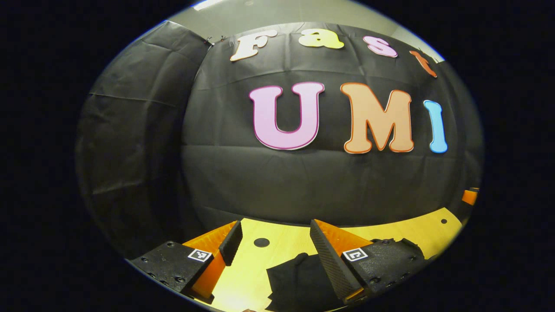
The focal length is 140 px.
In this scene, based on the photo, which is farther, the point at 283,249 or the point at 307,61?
the point at 307,61

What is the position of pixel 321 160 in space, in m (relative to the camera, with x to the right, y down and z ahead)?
(0.155, 0.011, 0.472)

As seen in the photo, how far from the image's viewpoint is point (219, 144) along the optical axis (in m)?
0.564

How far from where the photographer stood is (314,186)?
49.2cm

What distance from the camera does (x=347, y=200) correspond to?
46.5cm

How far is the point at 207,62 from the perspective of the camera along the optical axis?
560 mm

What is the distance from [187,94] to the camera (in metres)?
0.559

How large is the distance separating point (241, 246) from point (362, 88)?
0.743 m

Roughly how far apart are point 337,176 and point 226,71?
2.476ft

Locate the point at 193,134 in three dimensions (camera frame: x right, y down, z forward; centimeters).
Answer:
(-42.5, -12.8, 59.1)

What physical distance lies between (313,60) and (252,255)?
2.719 feet

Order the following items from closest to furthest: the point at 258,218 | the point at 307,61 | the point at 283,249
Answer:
the point at 283,249 < the point at 307,61 < the point at 258,218

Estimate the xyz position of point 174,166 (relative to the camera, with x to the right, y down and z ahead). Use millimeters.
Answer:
(-511, 52, 545)

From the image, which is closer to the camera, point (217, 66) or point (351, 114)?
point (351, 114)

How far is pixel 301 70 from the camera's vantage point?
1.485 ft

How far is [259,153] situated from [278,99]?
24.1 cm

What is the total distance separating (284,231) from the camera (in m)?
0.440

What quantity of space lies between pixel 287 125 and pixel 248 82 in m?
0.289

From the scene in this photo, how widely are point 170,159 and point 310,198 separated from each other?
2.161 feet

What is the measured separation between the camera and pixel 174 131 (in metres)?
0.524

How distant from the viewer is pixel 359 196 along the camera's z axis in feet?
1.479

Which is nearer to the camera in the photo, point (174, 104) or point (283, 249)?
point (283, 249)

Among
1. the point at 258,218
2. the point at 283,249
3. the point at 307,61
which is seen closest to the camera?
the point at 283,249
